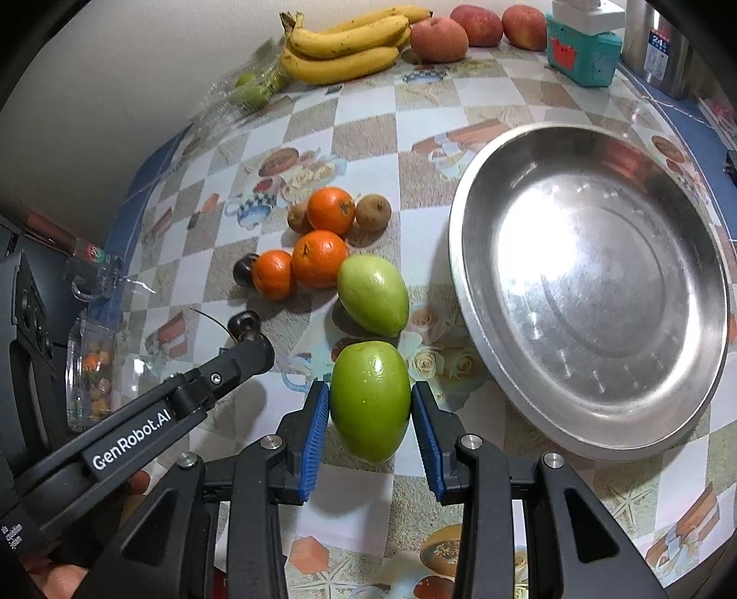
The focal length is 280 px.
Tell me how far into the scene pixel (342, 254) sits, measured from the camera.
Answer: About 0.180 m.
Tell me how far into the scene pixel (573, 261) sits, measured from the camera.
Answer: About 0.150 m.
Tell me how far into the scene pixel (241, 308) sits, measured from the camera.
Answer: About 0.229 m.
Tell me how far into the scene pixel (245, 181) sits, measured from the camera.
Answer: About 0.275 m.
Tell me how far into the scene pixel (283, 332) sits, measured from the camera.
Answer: About 0.207 m.
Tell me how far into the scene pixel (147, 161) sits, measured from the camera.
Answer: About 0.488 m.
